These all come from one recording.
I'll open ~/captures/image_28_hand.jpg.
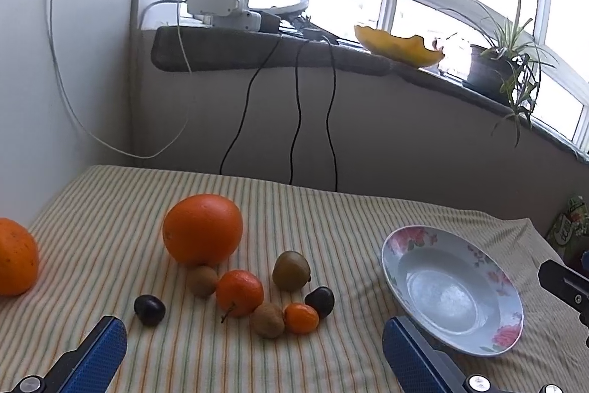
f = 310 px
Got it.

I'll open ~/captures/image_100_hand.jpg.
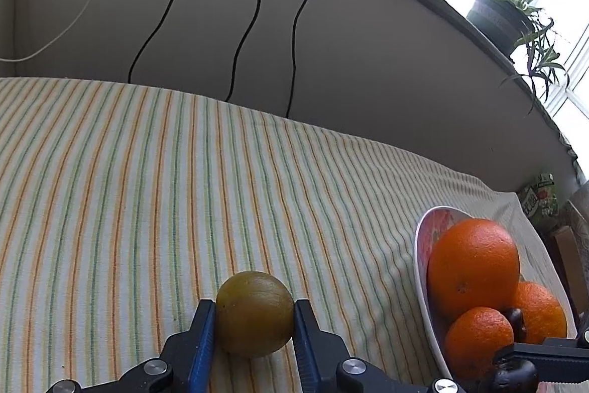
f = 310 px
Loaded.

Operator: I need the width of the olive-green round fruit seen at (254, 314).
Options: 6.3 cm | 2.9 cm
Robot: 2.9 cm
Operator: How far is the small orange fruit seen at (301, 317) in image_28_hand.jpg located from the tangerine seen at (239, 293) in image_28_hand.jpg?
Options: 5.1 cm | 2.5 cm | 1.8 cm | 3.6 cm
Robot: 5.1 cm
